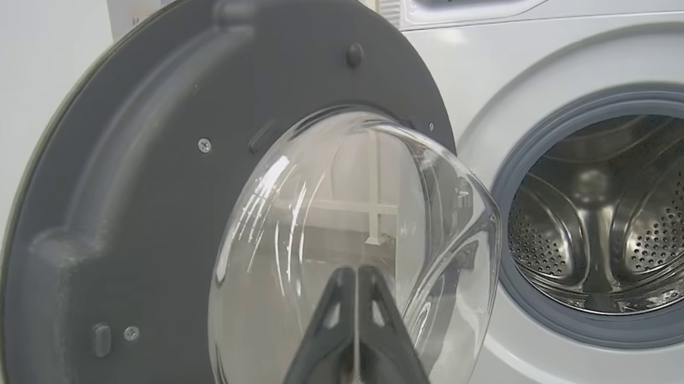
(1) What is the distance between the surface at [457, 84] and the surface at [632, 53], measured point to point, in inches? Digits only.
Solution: 7.4
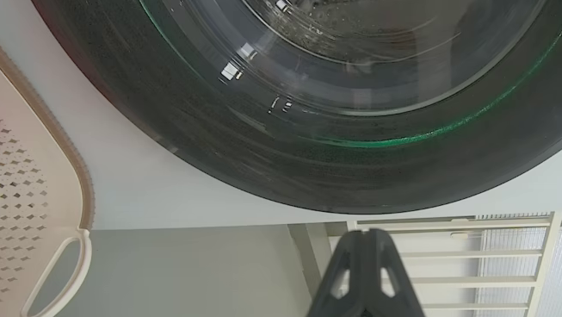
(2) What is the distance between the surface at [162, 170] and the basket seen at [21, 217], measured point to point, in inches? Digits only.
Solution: 6.7
